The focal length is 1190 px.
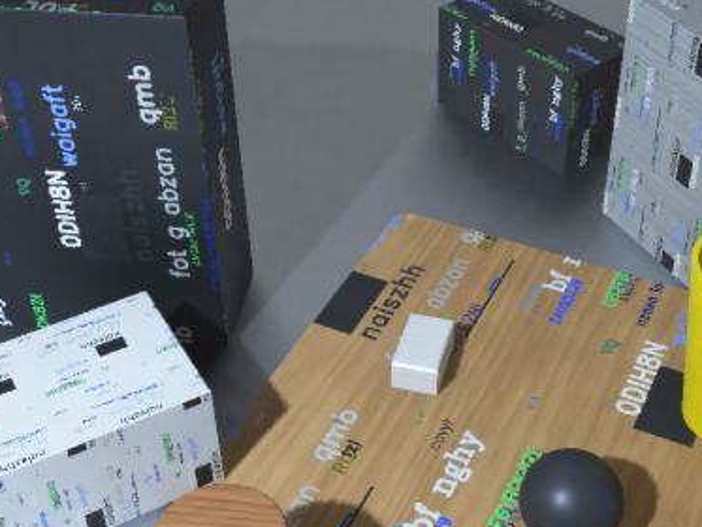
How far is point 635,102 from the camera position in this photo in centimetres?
70.3

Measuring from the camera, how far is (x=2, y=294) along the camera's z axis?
0.691m

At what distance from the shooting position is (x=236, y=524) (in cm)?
49.4

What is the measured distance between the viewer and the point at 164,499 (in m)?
0.598

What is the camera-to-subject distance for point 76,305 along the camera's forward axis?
68.7 centimetres

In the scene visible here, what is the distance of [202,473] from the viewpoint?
60.1 centimetres

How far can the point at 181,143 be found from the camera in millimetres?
599

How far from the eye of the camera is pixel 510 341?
68.5 cm
